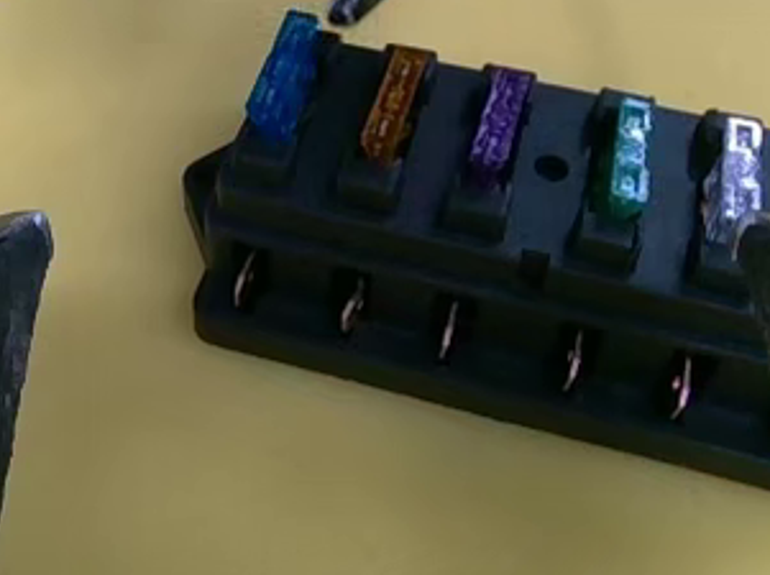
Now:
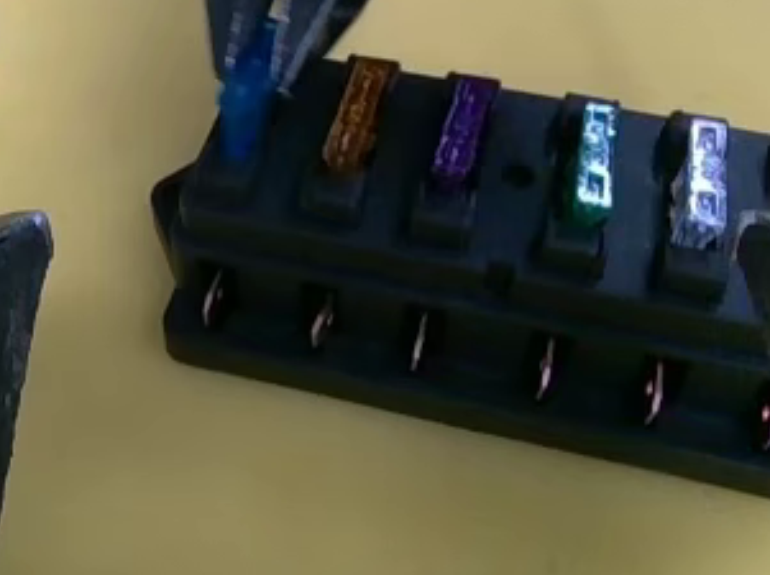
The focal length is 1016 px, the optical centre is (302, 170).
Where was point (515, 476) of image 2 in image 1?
[522, 473]
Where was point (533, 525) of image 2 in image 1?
[541, 522]
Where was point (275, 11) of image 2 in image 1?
moved
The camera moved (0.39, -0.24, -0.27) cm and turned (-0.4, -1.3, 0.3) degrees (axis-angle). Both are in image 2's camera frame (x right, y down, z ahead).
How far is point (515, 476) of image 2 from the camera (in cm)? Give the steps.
Match in image 1: (522, 473)
Lens distortion: small
Without the rotation = (522, 473) rotated by (0.4, 1.3, -0.3) degrees = (547, 466)
Shift in x = 547 - 515 = 32 px
Pixels from centre = 547 - 302 = 245 px
Depth = (focal length · move right - pixels from centre · move ahead) / shift = (1016 · 0.39 - 245 · (-0.27)) / 32 = (396.24 - (-66.15)) / 32 = 462.39 / 32 = 14.4 cm
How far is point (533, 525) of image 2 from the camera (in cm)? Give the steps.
Match in image 1: (541, 522)
Lens distortion: small
Without the rotation = (541, 522) rotated by (0.4, 1.3, -0.3) degrees = (567, 515)
Shift in x = 567 - 533 = 34 px
Pixels from centre = 567 - 302 = 265 px
Depth = (focal length · move right - pixels from centre · move ahead) / shift = (1016 · 0.39 - 265 · (-0.27)) / 34 = (396.24 - (-71.55)) / 34 = 467.79 / 34 = 13.8 cm
